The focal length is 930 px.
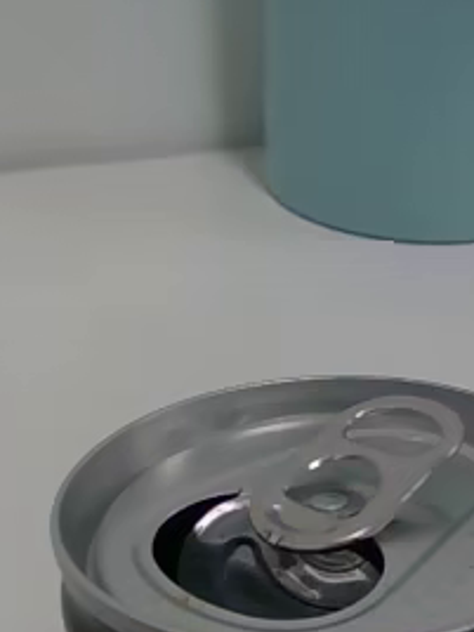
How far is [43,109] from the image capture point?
0.485 metres

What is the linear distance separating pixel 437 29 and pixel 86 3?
18.4 centimetres

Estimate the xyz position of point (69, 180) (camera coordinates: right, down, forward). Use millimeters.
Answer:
(-81, -66, 477)

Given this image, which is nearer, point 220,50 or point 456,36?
point 456,36

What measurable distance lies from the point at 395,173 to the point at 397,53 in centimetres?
5.0

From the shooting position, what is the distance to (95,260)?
396mm

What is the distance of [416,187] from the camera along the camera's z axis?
0.398 meters

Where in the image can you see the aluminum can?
(326, 628)

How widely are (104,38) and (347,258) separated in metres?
0.177

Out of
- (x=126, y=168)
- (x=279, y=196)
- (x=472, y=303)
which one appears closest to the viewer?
(x=472, y=303)

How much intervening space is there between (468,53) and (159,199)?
16.2 cm

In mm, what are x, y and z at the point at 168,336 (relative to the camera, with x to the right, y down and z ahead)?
(-24, 8, 340)

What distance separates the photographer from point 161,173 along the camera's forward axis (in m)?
0.485

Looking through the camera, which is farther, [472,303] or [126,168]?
[126,168]

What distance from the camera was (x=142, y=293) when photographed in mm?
370

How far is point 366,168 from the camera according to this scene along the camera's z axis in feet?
1.319

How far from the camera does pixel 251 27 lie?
496mm

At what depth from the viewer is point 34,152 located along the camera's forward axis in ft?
1.621
